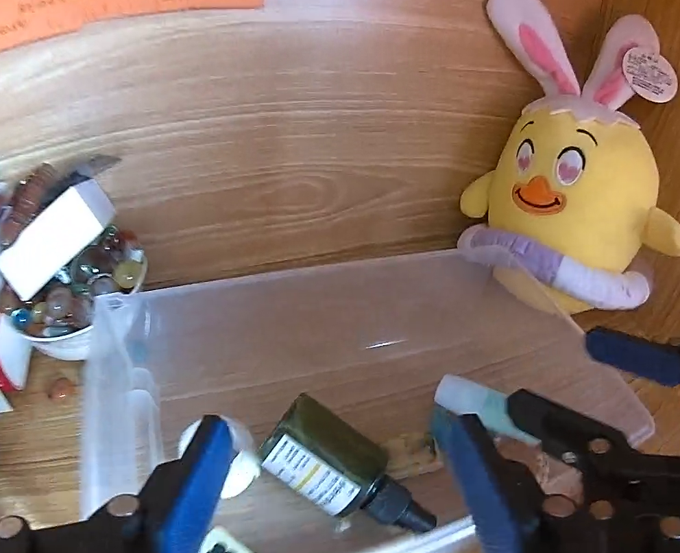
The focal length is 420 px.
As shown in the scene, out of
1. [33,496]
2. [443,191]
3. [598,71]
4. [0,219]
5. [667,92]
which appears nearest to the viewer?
[33,496]

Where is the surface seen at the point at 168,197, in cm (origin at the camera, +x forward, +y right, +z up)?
(29.6, -12.8, 6.1)

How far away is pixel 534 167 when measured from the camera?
0.291 m

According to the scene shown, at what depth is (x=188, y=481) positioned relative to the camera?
8.1 centimetres

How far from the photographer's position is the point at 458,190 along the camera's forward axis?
39.1cm

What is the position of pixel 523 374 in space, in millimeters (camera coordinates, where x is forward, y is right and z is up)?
(266, 127, -66)

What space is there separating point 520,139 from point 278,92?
19.2 cm

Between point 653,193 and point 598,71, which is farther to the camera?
point 598,71

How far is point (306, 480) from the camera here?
0.170m

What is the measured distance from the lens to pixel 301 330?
0.853 feet

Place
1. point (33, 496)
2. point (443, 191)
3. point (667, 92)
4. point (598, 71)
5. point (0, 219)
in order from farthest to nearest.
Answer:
point (443, 191), point (598, 71), point (667, 92), point (0, 219), point (33, 496)

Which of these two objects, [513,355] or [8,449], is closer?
[8,449]

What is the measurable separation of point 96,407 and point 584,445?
0.607 ft

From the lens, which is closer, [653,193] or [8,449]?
[8,449]

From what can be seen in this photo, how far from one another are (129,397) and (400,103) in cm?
28.6

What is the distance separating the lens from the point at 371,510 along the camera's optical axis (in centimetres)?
17.5

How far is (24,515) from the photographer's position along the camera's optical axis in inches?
6.36

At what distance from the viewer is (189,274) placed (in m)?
0.338

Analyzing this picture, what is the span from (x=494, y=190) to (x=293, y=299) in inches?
8.27

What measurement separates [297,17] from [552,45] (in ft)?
0.661

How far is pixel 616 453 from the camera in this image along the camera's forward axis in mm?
102

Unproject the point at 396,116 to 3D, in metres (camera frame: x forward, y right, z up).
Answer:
(0.324, 0.045, 0.130)

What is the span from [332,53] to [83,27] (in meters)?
0.176
